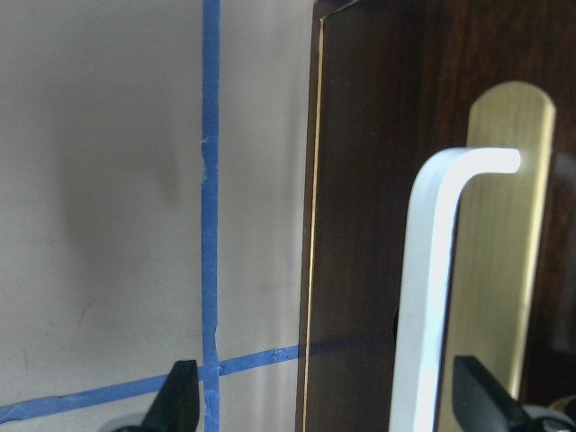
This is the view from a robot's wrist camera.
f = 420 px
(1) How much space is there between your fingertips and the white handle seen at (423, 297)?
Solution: 52mm.
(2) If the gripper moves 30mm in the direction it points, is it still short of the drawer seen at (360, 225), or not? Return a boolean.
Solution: True
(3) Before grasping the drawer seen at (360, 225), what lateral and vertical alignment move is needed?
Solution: Right by 24mm, up by 46mm.
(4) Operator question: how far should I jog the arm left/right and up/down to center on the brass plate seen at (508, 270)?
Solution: Right by 57mm, up by 44mm.
